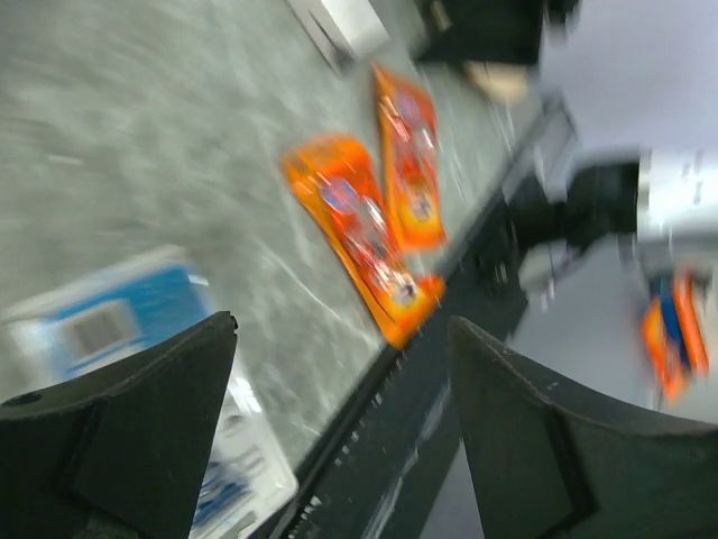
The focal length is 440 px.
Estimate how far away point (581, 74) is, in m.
0.661
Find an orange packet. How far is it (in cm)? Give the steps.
Pixel: (405, 107)
Opposite edges: (403, 78), (419, 248)
Size in the image = √((419 - 403)² + (248 - 78)²) = 171 px
True size ≈ 17.4 cm
Distance from the camera = focal length · true size / size in the image = 440 · 17.4 / 171 = 44.8 cm
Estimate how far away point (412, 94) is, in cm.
43.6
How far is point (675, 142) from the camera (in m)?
0.656
